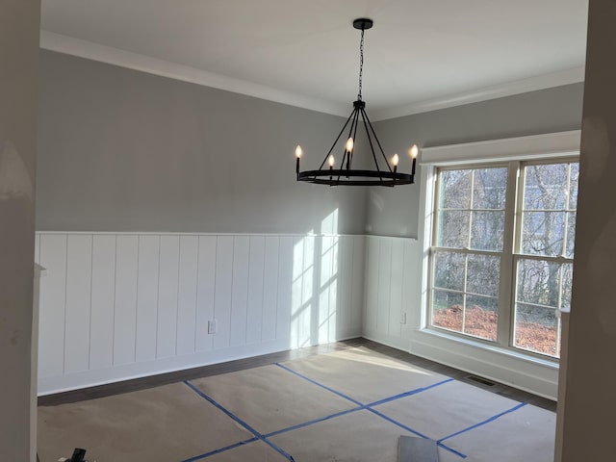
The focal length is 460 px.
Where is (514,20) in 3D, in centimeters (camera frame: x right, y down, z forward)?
(121, -124, 270)

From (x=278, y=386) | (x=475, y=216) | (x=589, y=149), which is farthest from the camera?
(x=475, y=216)

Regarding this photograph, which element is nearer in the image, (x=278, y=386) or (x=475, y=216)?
(x=278, y=386)

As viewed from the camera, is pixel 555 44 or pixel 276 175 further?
pixel 276 175

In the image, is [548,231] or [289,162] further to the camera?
[289,162]

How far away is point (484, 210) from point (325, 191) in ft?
5.26

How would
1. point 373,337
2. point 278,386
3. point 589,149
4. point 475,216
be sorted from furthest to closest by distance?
point 373,337
point 475,216
point 278,386
point 589,149

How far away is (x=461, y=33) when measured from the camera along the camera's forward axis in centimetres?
291

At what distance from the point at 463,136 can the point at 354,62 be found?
138cm

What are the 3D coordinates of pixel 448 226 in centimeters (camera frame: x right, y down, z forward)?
(139, -4, 454)

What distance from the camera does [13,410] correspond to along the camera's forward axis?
2.27 ft

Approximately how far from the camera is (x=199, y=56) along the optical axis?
11.7 feet

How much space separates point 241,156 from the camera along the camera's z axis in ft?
13.9

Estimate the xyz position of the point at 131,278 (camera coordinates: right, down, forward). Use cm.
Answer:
(-141, 38, 365)

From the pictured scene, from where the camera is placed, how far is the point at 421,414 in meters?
3.21

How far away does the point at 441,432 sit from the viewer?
9.69ft

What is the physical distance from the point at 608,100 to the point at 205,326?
11.8ft

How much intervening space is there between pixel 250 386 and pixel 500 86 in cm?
326

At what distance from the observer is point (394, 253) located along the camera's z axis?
490 centimetres

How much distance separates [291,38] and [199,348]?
2666mm

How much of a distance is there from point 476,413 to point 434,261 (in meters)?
1.68

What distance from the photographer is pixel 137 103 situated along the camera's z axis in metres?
3.66

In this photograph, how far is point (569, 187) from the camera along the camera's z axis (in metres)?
3.65
